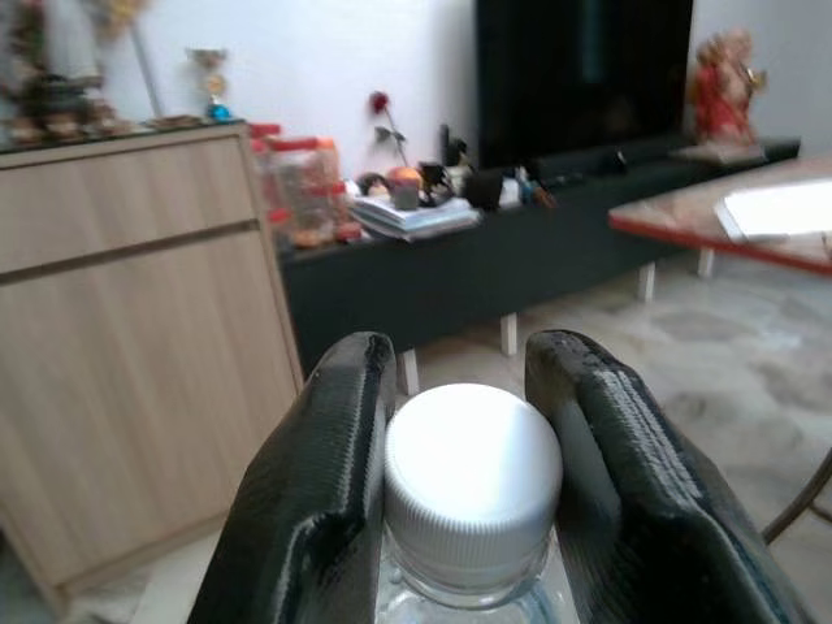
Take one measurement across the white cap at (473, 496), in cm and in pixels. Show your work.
True span ≈ 3.1 cm
Edges: (473, 385), (473, 590)
Apparent span = 590 - 385 = 205 px
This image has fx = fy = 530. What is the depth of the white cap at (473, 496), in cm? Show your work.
Distance = focal length · true span / apparent span = 530 · 3.1 / 205 = 8.0 cm
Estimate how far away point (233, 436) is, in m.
1.06
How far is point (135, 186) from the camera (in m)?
0.85
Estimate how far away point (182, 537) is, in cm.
108.9
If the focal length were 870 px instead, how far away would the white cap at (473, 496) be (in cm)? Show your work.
Distance = focal length · true span / apparent span = 870 · 3.1 / 205 = 13.2 cm
